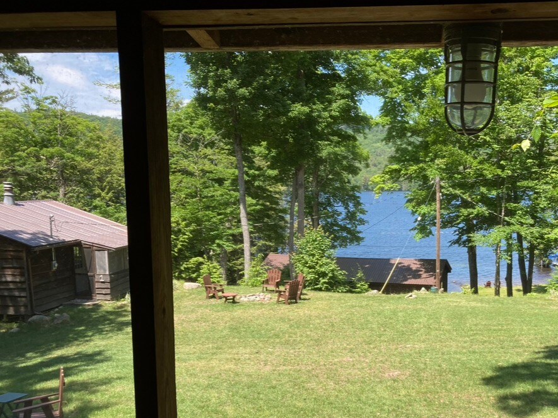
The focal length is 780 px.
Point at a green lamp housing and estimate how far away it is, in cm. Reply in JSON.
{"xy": [471, 75], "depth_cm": 206.5}
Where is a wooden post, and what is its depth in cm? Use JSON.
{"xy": [151, 275], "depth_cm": 185.0}
